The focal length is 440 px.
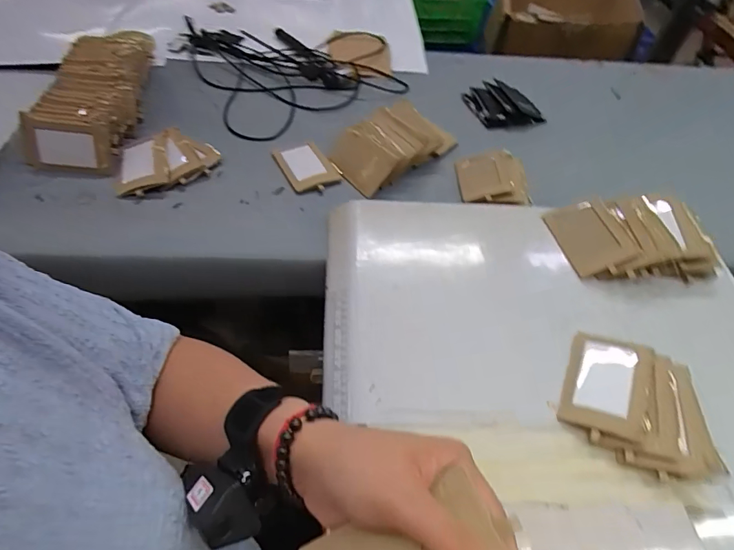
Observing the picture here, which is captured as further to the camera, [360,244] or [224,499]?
[360,244]

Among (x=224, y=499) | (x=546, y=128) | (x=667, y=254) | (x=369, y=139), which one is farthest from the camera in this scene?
(x=546, y=128)

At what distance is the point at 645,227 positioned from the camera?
1.781ft

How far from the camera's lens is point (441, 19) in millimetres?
1971

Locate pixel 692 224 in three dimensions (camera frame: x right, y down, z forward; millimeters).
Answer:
(471, -72, 639)

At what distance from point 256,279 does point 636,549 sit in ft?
1.627

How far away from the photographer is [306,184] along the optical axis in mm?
664

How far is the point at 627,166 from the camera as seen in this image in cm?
135.8

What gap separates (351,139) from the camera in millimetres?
701

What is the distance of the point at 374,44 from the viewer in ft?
2.948

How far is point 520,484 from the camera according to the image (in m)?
0.399

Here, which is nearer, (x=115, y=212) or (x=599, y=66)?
(x=115, y=212)

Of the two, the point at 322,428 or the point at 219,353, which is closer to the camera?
the point at 322,428

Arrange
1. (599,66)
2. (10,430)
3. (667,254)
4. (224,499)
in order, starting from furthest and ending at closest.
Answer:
1. (599,66)
2. (667,254)
3. (224,499)
4. (10,430)

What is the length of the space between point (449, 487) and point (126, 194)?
0.582m

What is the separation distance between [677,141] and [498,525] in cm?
142.2

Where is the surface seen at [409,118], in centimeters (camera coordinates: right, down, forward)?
(6.8, -25.2, 71.1)

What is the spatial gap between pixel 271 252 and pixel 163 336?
23.3cm

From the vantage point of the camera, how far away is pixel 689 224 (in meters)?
0.643

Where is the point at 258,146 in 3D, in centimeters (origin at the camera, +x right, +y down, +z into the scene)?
(-17.6, -20.7, 71.4)

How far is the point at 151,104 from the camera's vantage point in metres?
0.758

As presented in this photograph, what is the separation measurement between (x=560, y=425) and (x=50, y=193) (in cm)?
69.6

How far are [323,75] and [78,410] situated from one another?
0.743 meters
